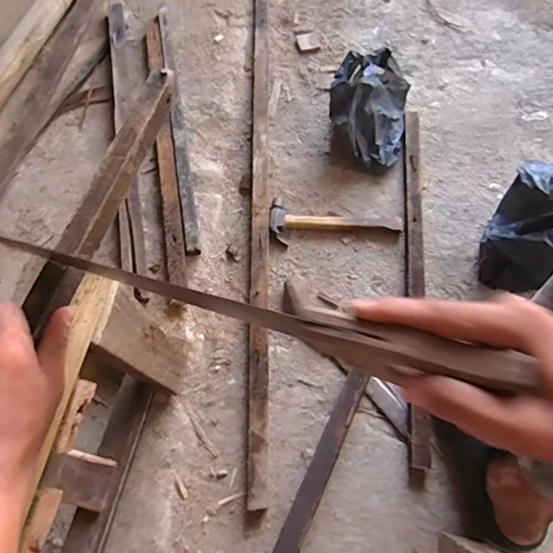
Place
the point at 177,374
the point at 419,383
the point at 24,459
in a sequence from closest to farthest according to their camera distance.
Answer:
the point at 419,383, the point at 24,459, the point at 177,374

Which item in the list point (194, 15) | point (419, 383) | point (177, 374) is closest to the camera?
point (419, 383)

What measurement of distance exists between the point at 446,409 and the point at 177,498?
0.578m

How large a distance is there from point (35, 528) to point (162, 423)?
397mm

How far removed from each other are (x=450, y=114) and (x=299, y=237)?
438 mm

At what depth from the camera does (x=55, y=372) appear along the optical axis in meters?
0.327

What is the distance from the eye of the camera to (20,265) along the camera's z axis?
37.6 centimetres

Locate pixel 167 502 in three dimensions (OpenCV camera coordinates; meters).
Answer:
(-0.160, 0.327, 0.693)

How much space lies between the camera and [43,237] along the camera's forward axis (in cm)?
82.3

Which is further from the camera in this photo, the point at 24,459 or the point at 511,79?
the point at 511,79

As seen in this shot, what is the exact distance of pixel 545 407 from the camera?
0.227 m

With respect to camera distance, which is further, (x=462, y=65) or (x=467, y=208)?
(x=462, y=65)

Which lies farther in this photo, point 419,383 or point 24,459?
point 24,459

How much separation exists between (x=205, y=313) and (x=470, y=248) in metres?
0.503

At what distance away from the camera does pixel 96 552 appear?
1.883 feet

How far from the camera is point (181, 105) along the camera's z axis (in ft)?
2.958

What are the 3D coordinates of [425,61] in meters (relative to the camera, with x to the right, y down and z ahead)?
(0.333, -0.484, 1.011)

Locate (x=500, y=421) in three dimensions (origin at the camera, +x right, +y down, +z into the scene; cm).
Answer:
(10.6, 6.8, 22.9)

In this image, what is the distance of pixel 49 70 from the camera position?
0.909 metres

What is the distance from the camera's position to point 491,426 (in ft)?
0.761

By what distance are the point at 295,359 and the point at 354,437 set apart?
0.152m

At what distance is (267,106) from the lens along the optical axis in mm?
942

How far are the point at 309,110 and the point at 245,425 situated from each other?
0.639 meters
